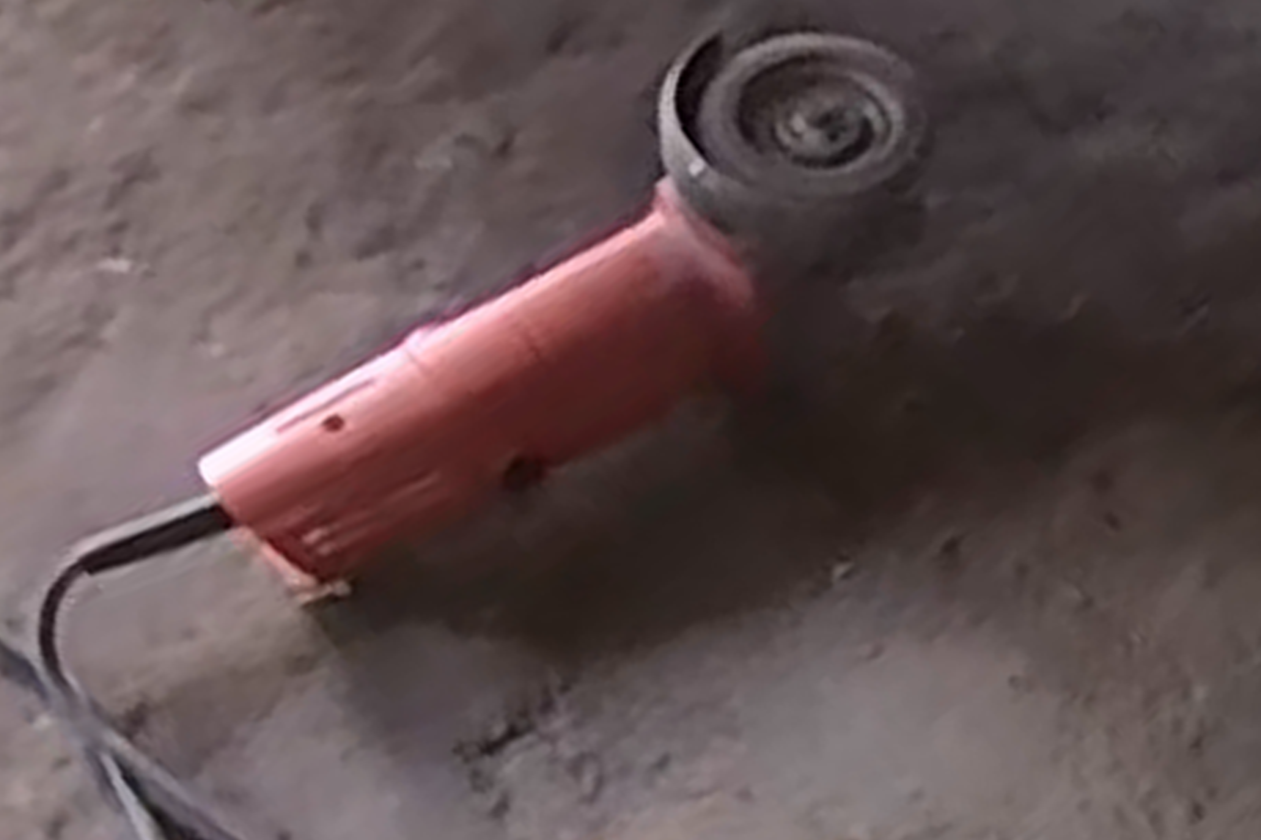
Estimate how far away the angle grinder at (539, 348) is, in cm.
73.9
